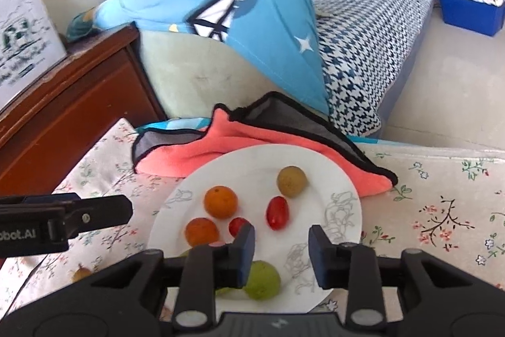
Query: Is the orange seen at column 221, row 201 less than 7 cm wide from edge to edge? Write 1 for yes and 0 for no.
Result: 1
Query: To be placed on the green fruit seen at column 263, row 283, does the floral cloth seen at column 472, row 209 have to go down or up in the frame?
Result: Down.
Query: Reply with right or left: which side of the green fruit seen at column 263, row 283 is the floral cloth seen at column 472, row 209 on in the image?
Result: Right.
